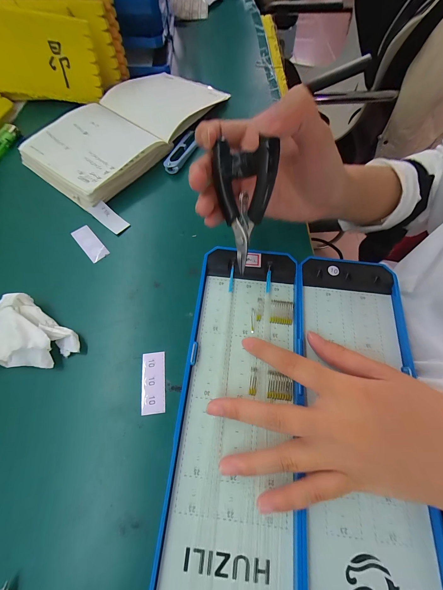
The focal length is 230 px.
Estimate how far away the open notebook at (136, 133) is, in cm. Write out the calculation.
Edge pixels: (50, 185), (194, 81)
True size across the line of sight ≈ 22.5 cm
Apparent size = √((194 − 50)² + (185 − 81)²) = 178 px
Depth = focal length × true size ÷ apparent size = 230 × 22.5 ÷ 178 = 29.1 cm
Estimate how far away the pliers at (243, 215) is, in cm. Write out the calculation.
Edge pixels: (241, 151), (241, 275)
True size across the line of sight ≈ 9.3 cm
Apparent size = 275 − 151 = 124 px
Depth = focal length × true size ÷ apparent size = 230 × 9.3 ÷ 124 = 17.2 cm
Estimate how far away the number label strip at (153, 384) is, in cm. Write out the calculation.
Edge pixels: (153, 352), (153, 415)
True size across the line of sight ≈ 5.0 cm
Apparent size = 415 − 352 = 63 px
Depth = focal length × true size ÷ apparent size = 230 × 5.0 ÷ 63 = 18.3 cm
